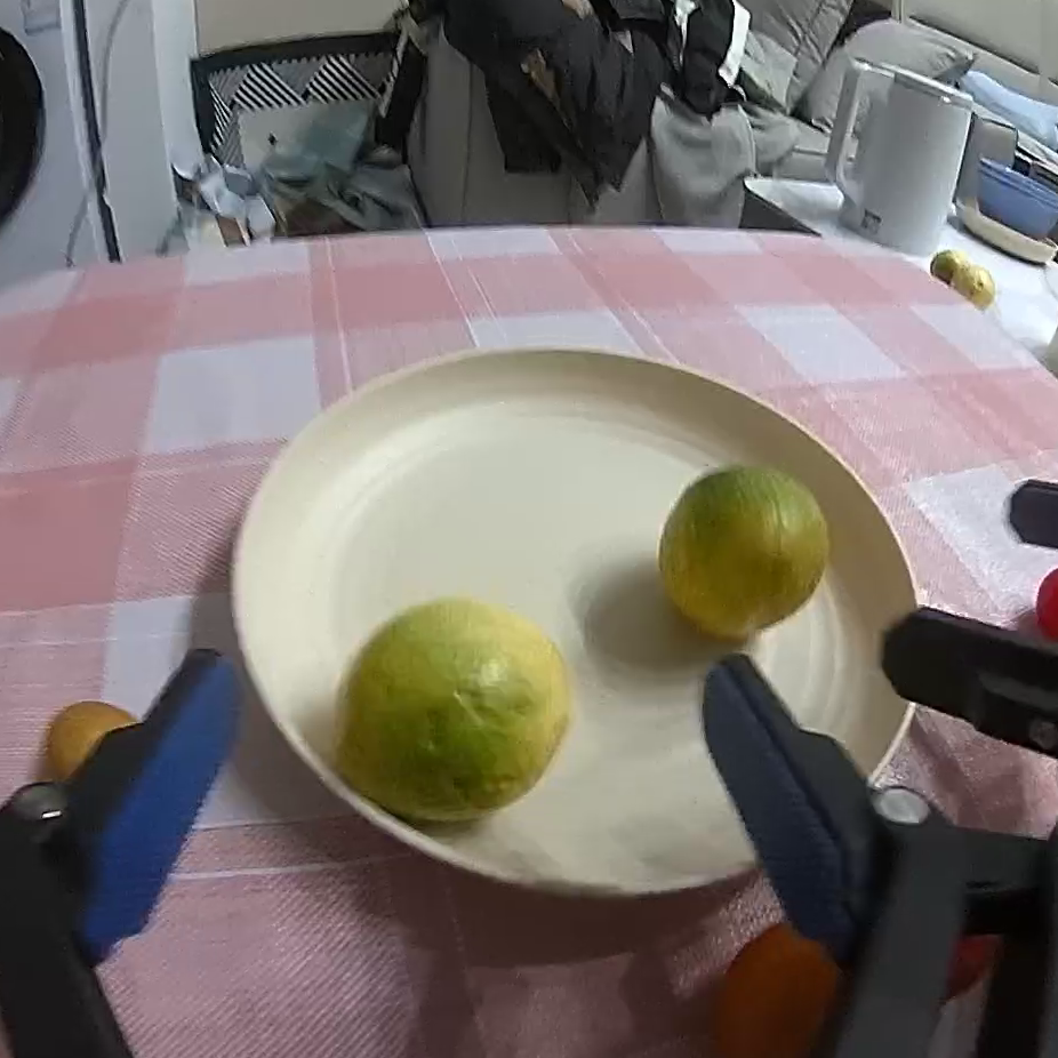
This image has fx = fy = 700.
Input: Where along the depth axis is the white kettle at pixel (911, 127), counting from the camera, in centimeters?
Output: Its depth is about 63.3 cm.
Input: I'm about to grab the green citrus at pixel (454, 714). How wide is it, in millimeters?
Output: Approximately 43 mm.
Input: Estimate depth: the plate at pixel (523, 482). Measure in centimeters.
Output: The camera is 23.2 cm from the plate at pixel (523, 482).
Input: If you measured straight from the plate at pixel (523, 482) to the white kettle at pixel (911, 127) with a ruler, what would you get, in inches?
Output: I get 29.9 in.
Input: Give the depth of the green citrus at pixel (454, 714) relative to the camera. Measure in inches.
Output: It's roughly 4.8 in from the lens.
